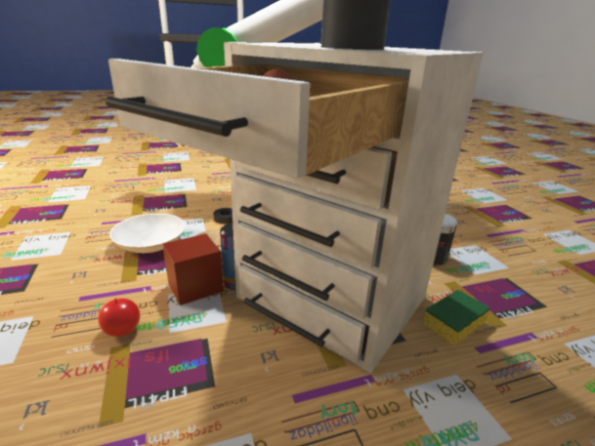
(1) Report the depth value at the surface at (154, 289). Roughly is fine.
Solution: 76 cm.
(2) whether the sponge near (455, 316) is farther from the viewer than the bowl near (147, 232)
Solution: Nope.
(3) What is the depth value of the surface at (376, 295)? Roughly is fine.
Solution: 53 cm.
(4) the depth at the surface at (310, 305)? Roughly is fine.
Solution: 61 cm.
